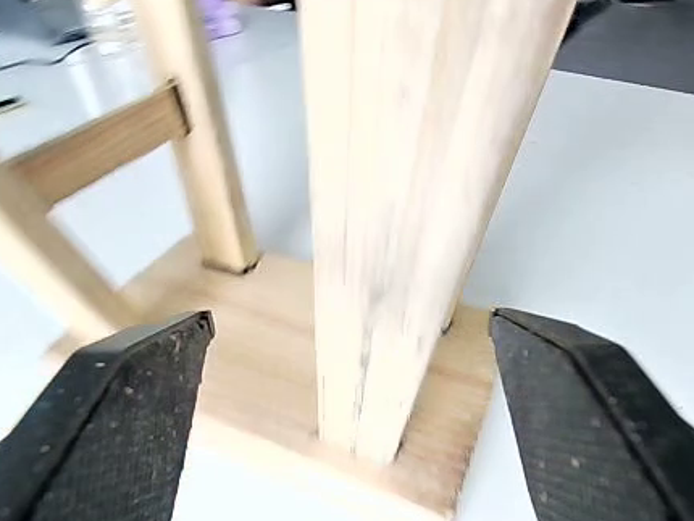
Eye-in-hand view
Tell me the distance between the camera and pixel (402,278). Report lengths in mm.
about 116 mm
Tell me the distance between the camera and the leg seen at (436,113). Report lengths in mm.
about 87 mm
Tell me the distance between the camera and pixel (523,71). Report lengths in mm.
about 80 mm
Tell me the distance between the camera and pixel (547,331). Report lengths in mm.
about 82 mm
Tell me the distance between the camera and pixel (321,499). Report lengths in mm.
about 219 mm
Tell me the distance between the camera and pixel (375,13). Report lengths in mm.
about 80 mm
